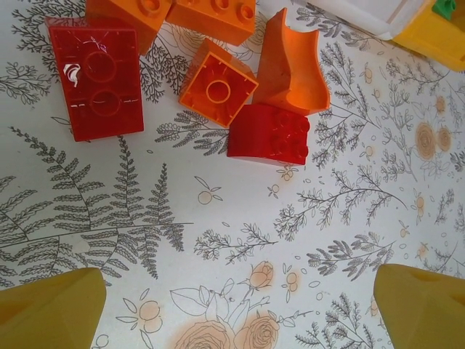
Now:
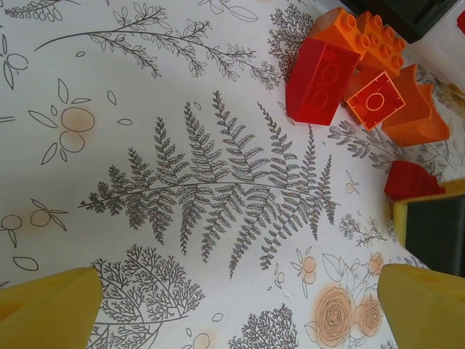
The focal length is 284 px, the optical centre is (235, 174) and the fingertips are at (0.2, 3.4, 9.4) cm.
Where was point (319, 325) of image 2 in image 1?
out of view
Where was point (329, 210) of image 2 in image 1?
[173, 235]
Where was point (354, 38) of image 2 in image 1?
[137, 3]
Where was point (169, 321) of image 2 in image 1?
out of view
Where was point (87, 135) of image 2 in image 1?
out of view
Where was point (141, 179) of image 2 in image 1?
out of view
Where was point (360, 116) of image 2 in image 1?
[201, 112]
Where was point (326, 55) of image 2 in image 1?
[70, 45]
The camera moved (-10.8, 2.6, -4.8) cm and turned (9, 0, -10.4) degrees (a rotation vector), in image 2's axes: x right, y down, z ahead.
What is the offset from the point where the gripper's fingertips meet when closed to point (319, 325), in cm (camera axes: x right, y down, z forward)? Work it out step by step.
In image 1: out of view, so can't triangulate
Depth ≈ 18.4 cm
Right of the camera = (x − centre x) × depth / focal length = (319 − 235) × 18.4 / 284 = 5.4 cm
Down from the camera = (y − centre y) × depth / focal length = (325 − 174) × 18.4 / 284 = 9.8 cm
Offset = (right, down, depth) − fingertips = (5.4, 9.8, 18.4) − (0.2, 3.4, 9.4) = (5.2, 6.4, 9.0) cm
Is that point where the fingertips would close? no
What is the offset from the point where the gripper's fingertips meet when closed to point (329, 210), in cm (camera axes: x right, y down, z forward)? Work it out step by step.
In image 1: (173, 235)
Lens distortion: small
With the camera's turn undone = (173, 235) rotated by (-9, 0, 10.4) degrees = (156, 270)
Parallax in x = 156 − 329 = -173 px
Pixels from centre = 156 − 235 = -79 px
Depth = (focal length × move right − pixels from centre × move ahead) / parallax = (284 × (-10.8) − (-79) × (-4.8)) / (-173) = (-3067.2 − 379.2) / (-173) = -3446.4 / (-173) = 19.9 cm
Right of the camera = (x − centre x) × depth / focal length = (329 − 235) × 19.9 / 284 = 6.6 cm
Down from the camera = (y − centre y) × depth / focal length = (210 − 174) × 19.9 / 284 = 2.5 cm
Offset = (right, down, depth) − fingertips = (6.6, 2.5, 19.9) − (0.2, 3.4, 9.4) = (6.4, -0.9, 10.5) cm
Is that point where the fingertips would close? no
